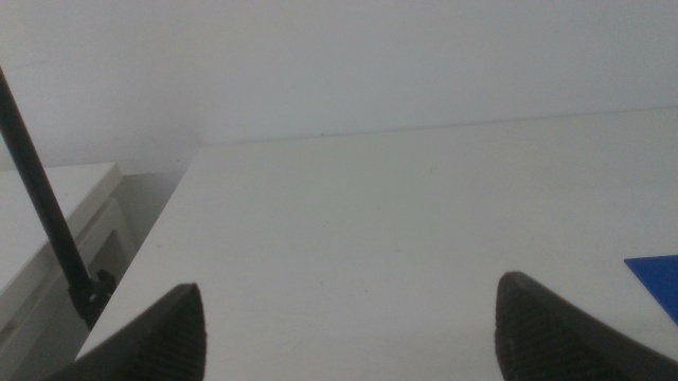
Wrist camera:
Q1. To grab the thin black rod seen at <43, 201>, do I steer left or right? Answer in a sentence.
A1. For the thin black rod seen at <43, 201>, it's left.

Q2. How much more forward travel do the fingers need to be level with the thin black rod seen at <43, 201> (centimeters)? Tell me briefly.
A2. About 28.9 centimeters along the axis.

